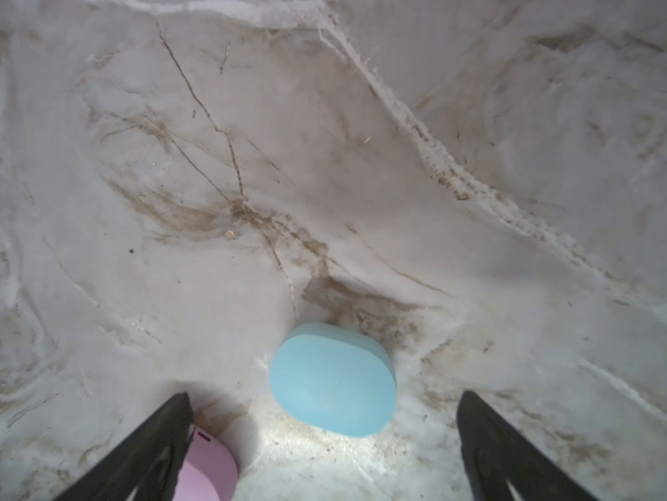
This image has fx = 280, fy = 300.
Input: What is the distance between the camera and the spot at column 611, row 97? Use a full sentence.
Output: Looking through the camera, the spot at column 611, row 97 is about 12.4 centimetres away.
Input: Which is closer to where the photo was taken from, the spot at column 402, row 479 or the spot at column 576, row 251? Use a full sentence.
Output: Comparing the spot at column 402, row 479 with the spot at column 576, row 251, the nearer to the camera is the spot at column 576, row 251.
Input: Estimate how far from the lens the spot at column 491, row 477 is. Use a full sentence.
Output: The distance between the lens and the spot at column 491, row 477 is 8.1 centimetres.
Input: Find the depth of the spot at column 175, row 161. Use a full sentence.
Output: The spot at column 175, row 161 sits 15.6 centimetres from the camera.
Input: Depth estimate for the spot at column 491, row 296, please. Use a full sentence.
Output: The photo places the spot at column 491, row 296 at a depth of 13.7 centimetres.
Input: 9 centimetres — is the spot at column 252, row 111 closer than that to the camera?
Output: no
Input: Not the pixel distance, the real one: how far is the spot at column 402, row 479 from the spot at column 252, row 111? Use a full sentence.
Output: The actual distance between the spot at column 402, row 479 and the spot at column 252, row 111 is close to 20.0 centimetres.
